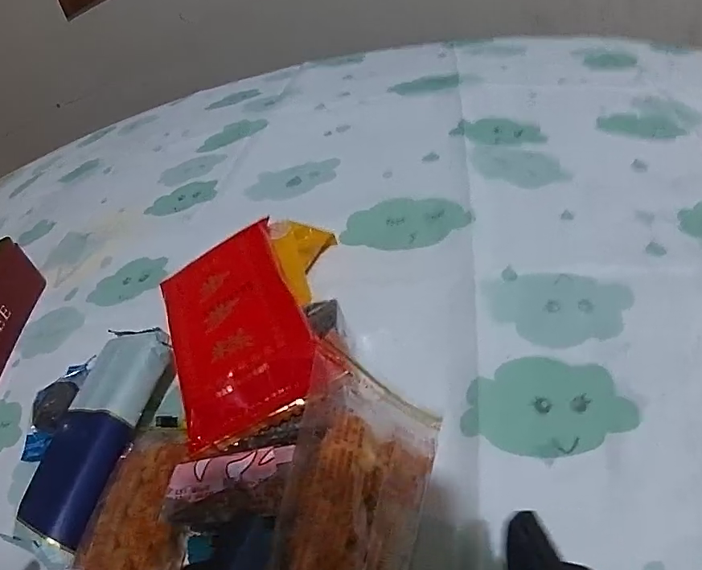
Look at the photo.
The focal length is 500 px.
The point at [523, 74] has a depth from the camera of 15.8 inches.
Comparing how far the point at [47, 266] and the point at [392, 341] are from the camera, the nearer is the point at [392, 341].
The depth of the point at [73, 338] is 11.0 inches.
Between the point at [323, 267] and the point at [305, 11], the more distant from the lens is the point at [305, 11].
